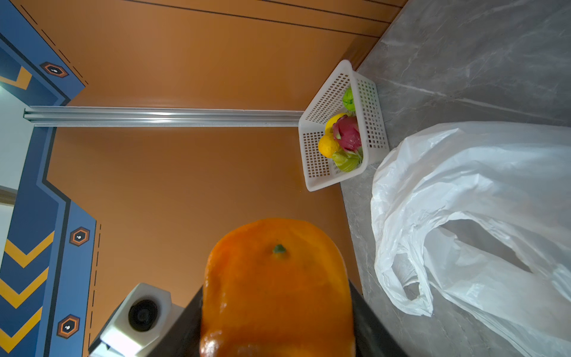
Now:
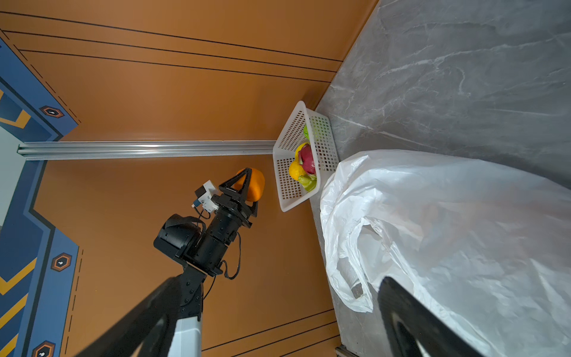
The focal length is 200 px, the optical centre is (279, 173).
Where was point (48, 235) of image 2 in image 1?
[64, 208]
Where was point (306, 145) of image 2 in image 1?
[344, 116]
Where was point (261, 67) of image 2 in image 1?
[298, 15]
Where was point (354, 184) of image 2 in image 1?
[442, 167]
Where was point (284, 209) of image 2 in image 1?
[310, 188]
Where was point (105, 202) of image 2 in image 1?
[120, 175]
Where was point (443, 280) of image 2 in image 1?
out of view
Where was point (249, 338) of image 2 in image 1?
hidden
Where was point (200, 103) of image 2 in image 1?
[222, 62]
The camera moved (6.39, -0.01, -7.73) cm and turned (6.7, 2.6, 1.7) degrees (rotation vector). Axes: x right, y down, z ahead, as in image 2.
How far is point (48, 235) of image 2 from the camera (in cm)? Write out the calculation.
Match in image 1: (64, 208)
Lens distortion: small
With the camera's turn undone = (64, 208) rotated by (-6.7, -2.6, -1.7) degrees = (38, 242)
Shift in x = 38 - 48 = -10 px
Pixels from centre = 38 - 279 = -241 px
Depth = (focal length * move right - pixels from centre * move ahead) / shift = (200 * 6.39 - (-241) * (-7.73)) / (-10) = (1278 - 1862.93) / (-10) = -584.93 / (-10) = 58.5 cm
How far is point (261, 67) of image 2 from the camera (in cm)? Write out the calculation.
Match in image 1: (298, 15)
Lens distortion: small, but non-square pixels can throw off triangulation
Depth by eye ~ 56.2 cm
